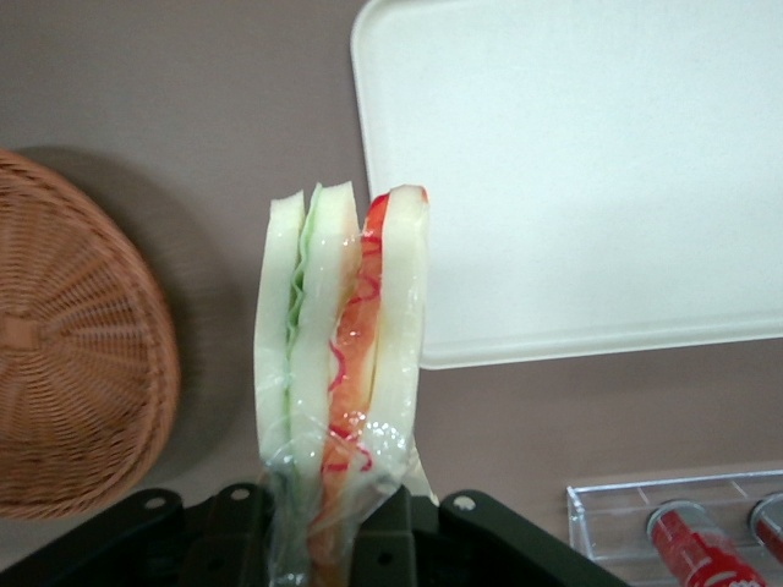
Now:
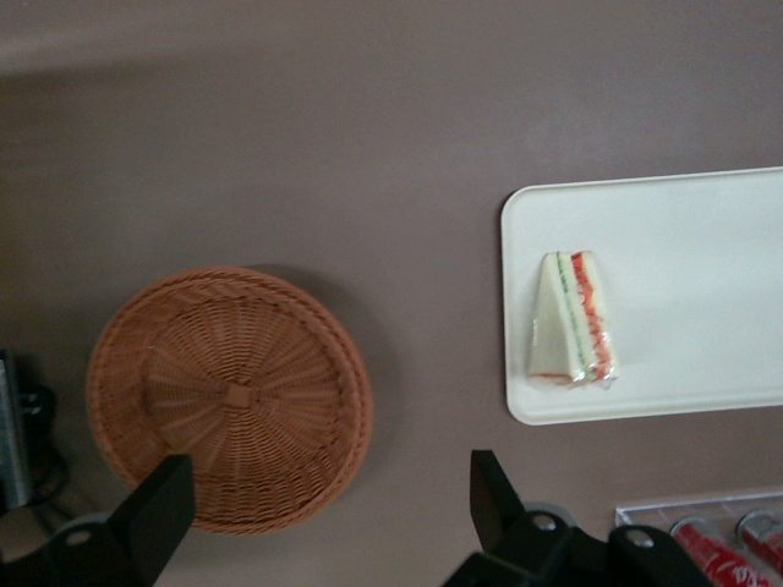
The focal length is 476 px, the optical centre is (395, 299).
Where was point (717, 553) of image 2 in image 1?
[710, 556]
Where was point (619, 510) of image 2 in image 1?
[572, 491]
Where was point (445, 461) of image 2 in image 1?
hidden
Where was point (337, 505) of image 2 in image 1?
[184, 479]
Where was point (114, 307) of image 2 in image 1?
out of view
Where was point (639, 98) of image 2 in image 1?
out of view
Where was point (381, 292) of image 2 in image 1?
[196, 181]
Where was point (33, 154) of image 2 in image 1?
out of view
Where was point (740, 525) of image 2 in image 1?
[754, 513]
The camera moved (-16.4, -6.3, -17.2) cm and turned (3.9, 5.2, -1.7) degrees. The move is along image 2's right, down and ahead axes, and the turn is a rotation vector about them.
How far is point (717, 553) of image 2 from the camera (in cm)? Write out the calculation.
In image 1: (710, 556)
Lens distortion: small
Corrected for the turn = (710, 556) rotated by (-3.9, -5.2, 1.7) degrees = (654, 593)
Disparity in x = 654 − 717 = -63 px
Pixels from centre = 654 − 395 = 259 px
Depth = (focal length × move right − pixels from centre × move ahead) ÷ disparity = (476 × (-16.4) − 259 × (-17.2)) ÷ (-63) = (-7806.4 − (-4454.8)) ÷ (-63) = -3351.6 ÷ (-63) = 53.2 cm
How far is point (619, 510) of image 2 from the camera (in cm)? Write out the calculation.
In image 1: (572, 491)
Lens distortion: small
Corrected for the turn = (572, 491) rotated by (-3.9, -5.2, 1.7) degrees = (523, 528)
Disparity in x = 523 − 619 = -96 px
Pixels from centre = 523 − 395 = 128 px
Depth = (focal length × move right − pixels from centre × move ahead) ÷ disparity = (476 × (-16.4) − 128 × (-17.2)) ÷ (-96) = (-7806.4 − (-2201.6)) ÷ (-96) = -5604.8 ÷ (-96) = 58.4 cm
